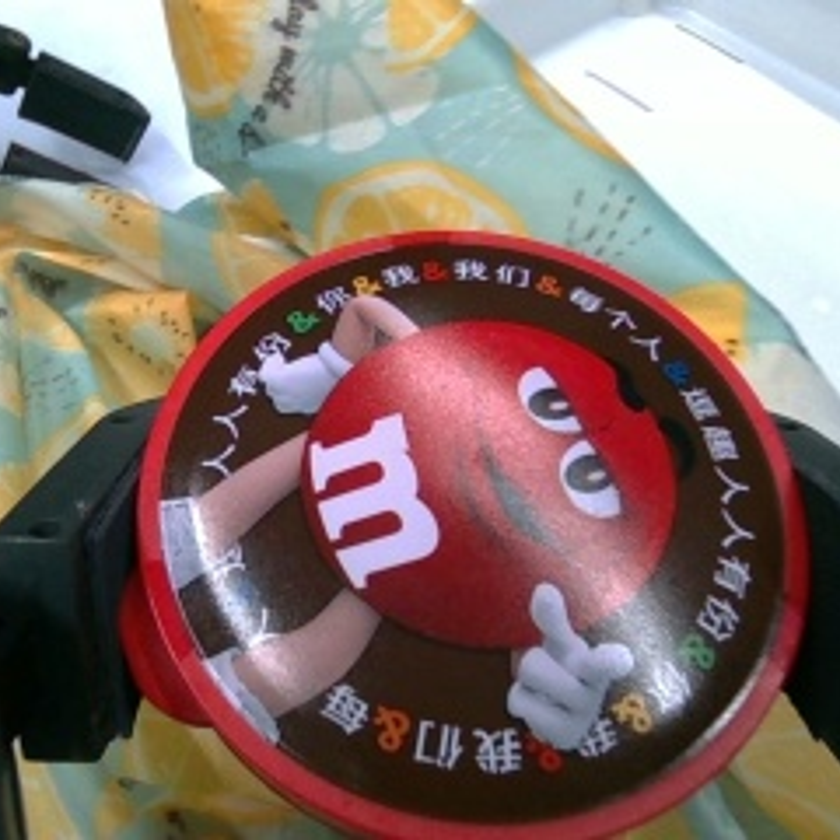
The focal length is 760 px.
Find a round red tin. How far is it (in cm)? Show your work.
Pixel: (463, 533)
Opposite edges: (138, 533), (803, 533)
Size in the image = 803 − 138 = 665 px
Actual size ≈ 6.7 cm
Distance = focal length × actual size ÷ size in the image = 760 × 6.7 ÷ 665 = 7.7 cm
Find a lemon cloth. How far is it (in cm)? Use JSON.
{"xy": [57, 330], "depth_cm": 18.9}
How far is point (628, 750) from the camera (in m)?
0.067
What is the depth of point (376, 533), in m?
0.075
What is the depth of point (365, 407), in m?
0.081
